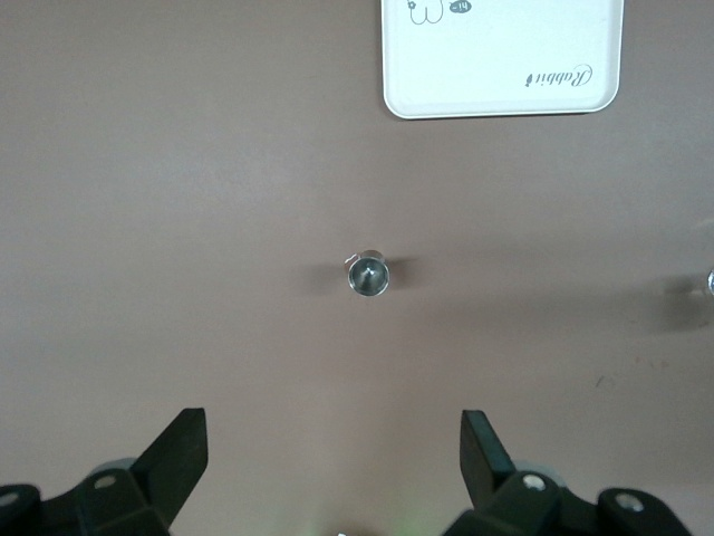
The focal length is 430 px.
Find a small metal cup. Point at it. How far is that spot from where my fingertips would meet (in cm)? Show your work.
Where the fingertips would meet: at (333, 436), depth ≈ 16.4 cm
Small metal cup: at (368, 273), depth ≈ 58.5 cm
Ahead = object depth - fingertip depth = 58.5 - 16.4 = 42.1 cm
Right of the fingertips ≈ 2.1 cm
Down from the fingertips ≈ -6.2 cm
Total distance = sqrt(ahead^2 + right^2 + down^2) = sqrt(42.1^2 + 2.1^2 + (-6.2)^2) = 42.6 cm
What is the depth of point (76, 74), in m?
0.590
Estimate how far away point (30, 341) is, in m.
0.655
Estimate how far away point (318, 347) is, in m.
0.644
